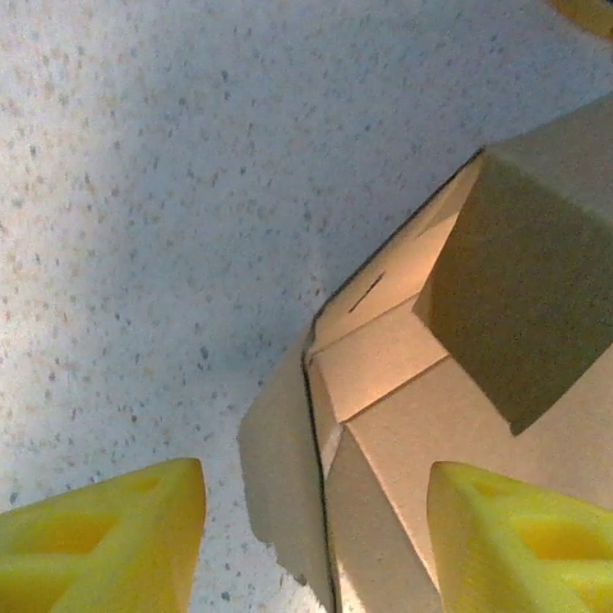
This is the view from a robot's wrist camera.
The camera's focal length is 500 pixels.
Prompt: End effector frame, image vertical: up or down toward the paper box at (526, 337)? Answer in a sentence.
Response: Move the hand up.

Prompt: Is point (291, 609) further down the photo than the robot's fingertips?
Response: Yes.

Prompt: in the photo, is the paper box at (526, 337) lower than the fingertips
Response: No.

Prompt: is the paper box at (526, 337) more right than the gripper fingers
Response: yes

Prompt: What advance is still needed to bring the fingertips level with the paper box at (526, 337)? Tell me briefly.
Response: 14 millimeters from the fingertips.

